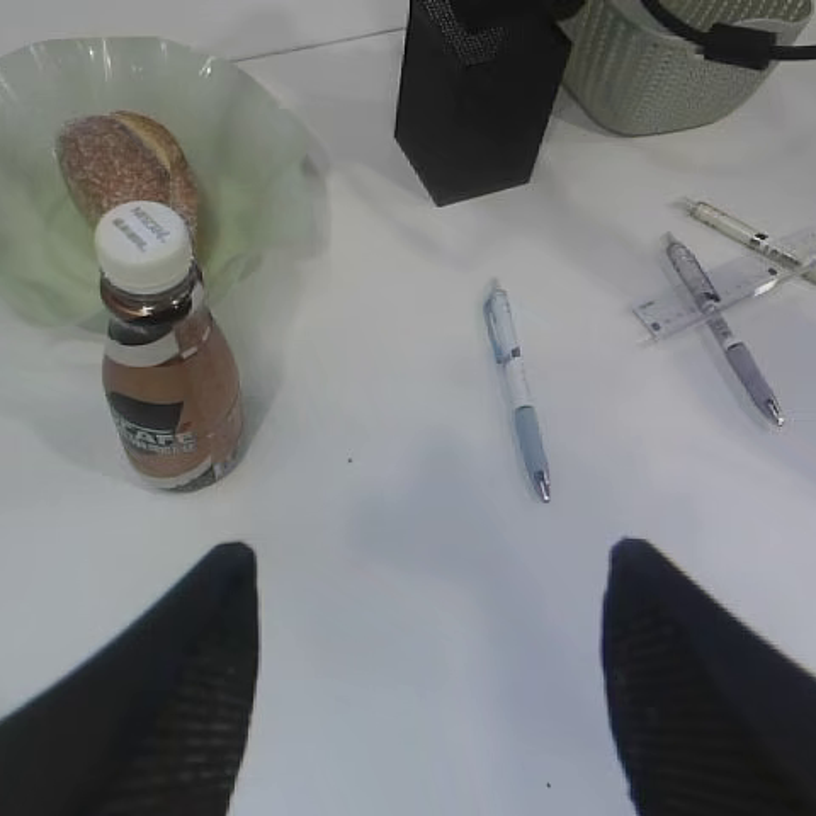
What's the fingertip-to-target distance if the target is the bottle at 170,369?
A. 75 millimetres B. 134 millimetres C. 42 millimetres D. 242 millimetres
D. 242 millimetres
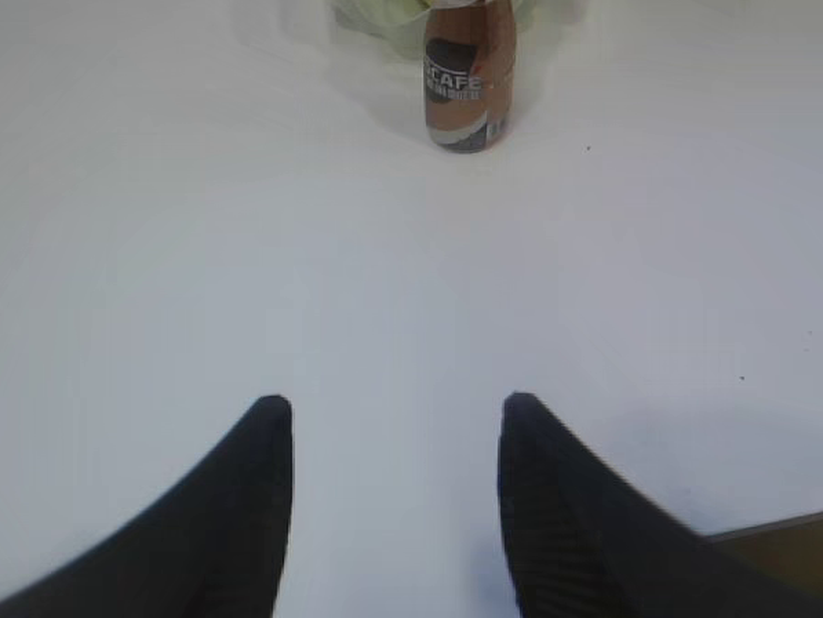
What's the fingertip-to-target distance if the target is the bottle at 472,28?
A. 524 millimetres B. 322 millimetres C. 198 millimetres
B. 322 millimetres
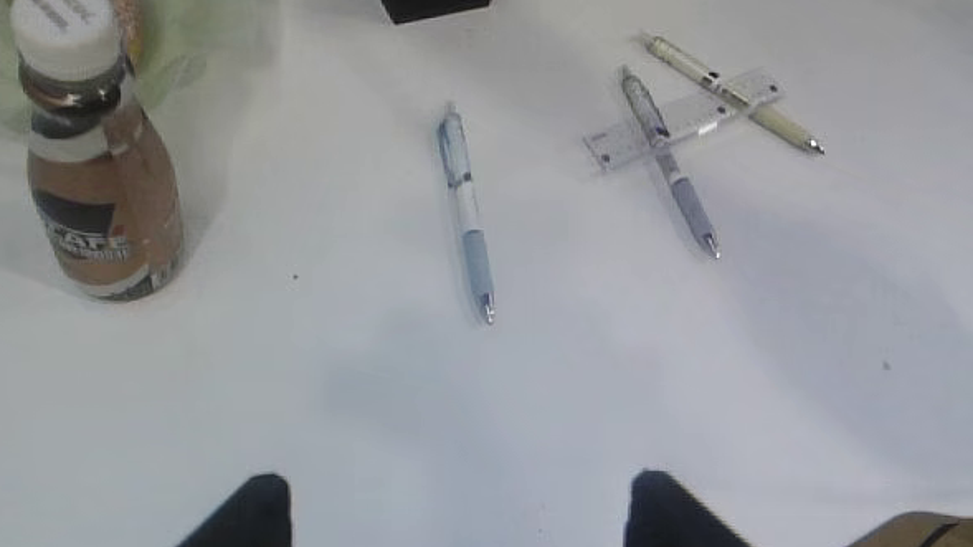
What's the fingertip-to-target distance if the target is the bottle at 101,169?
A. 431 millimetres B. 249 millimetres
B. 249 millimetres
